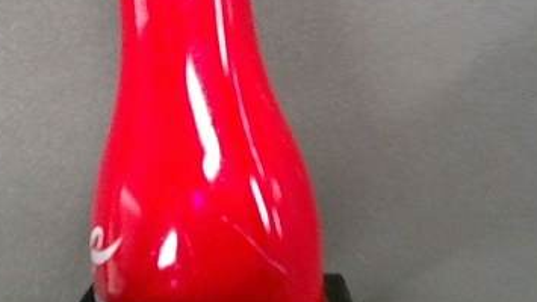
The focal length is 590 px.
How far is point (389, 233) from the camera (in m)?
0.169
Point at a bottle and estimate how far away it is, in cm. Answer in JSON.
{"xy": [204, 237], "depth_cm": 10.4}
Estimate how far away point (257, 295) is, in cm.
10.7
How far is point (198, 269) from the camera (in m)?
0.104
